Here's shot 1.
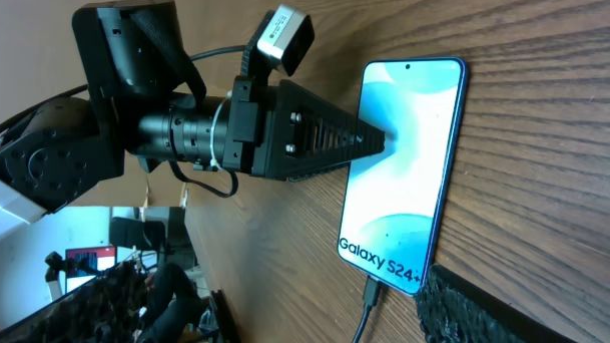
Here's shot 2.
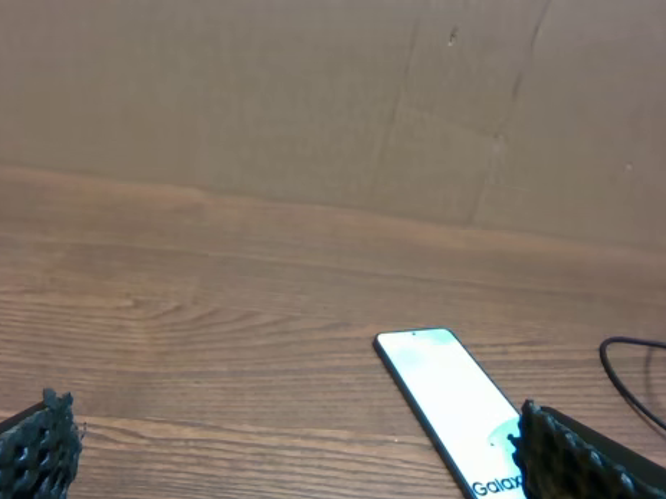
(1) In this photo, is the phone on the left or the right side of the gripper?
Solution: Right.
